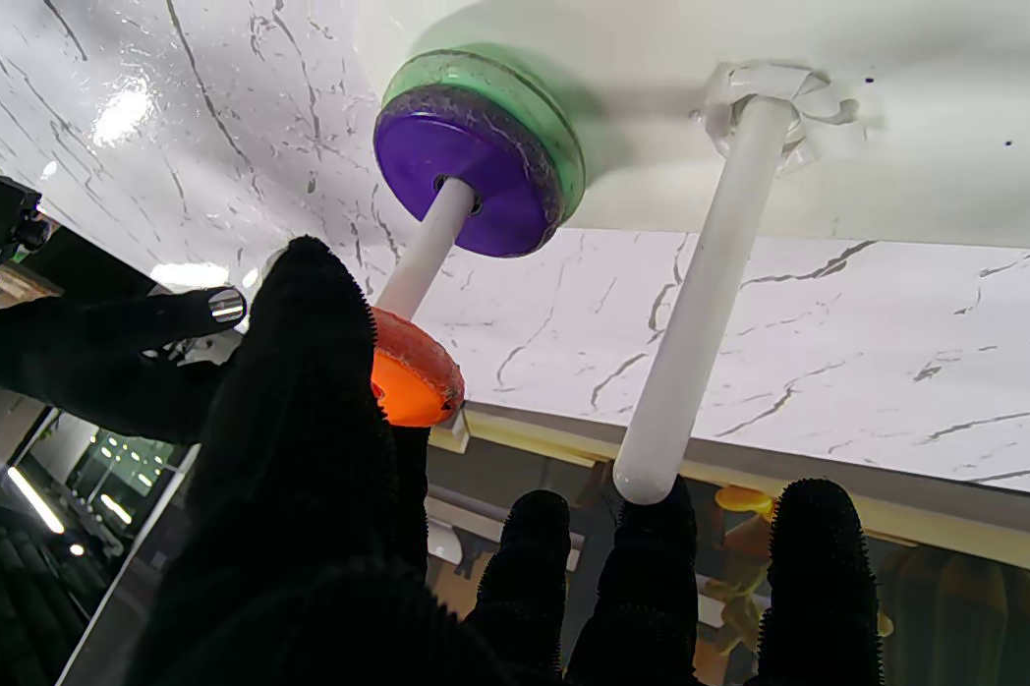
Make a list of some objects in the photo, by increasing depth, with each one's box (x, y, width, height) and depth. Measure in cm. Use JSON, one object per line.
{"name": "green ring", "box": [383, 49, 203, 173], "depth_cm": 12.5}
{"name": "purple ring", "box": [374, 85, 188, 172], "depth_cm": 13.2}

